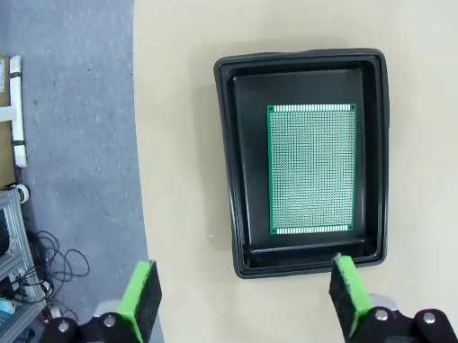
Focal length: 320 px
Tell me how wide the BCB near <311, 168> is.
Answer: Roughly 79 millimetres
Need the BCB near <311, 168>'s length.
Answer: Roughly 119 millimetres
